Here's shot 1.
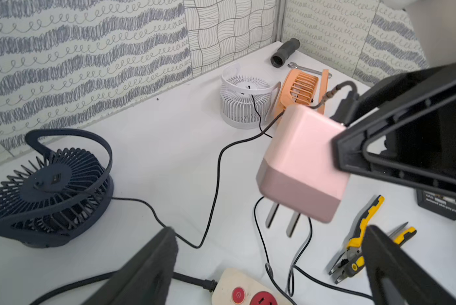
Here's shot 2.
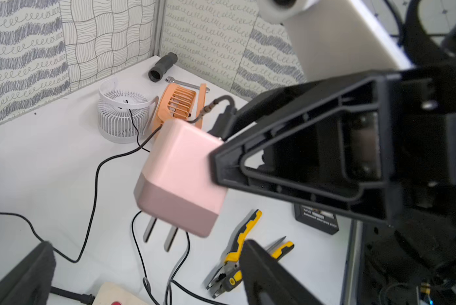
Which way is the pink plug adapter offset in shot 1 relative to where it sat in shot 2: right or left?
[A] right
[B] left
[A]
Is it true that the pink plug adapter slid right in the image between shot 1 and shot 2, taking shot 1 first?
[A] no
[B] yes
[A]
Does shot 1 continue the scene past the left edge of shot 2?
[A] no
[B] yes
[B]
